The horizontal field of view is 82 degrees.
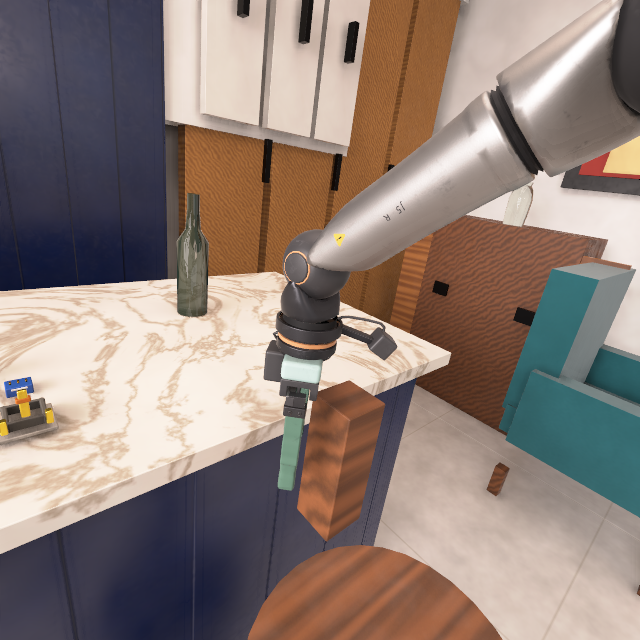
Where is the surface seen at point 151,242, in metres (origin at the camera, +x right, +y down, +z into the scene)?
(-0.765, -0.352, 1.680)

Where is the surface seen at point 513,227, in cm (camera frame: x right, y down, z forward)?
(107.4, -51.4, 205.3)

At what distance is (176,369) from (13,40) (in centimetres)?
130.9

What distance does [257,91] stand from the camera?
5.585 feet

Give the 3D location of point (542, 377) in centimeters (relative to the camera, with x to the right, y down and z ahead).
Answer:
(89.4, 23.1, 148.5)

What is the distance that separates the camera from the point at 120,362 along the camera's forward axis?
0.703 metres

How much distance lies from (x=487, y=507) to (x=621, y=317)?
1.448 meters

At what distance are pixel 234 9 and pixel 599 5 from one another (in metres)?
1.812

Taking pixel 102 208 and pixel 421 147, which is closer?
pixel 421 147

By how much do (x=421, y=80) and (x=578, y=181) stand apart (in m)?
1.198

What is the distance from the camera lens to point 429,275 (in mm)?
2489

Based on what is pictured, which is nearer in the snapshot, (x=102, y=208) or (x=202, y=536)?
(x=202, y=536)

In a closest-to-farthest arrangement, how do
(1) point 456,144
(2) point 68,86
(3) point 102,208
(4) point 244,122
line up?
(1) point 456,144 → (2) point 68,86 → (3) point 102,208 → (4) point 244,122

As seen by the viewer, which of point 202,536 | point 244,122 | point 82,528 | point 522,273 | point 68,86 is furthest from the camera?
point 522,273

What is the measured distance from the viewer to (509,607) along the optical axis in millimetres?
1298

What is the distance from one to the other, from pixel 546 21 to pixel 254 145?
2016 mm

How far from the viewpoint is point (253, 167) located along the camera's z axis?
6.290ft

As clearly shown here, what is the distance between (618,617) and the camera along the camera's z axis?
131.6cm

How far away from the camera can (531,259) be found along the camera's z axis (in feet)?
6.588

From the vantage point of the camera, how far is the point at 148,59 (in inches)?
56.44

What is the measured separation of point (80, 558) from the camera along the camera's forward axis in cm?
50.9

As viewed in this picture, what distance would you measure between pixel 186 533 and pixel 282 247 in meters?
1.780

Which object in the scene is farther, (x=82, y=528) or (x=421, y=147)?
(x=82, y=528)
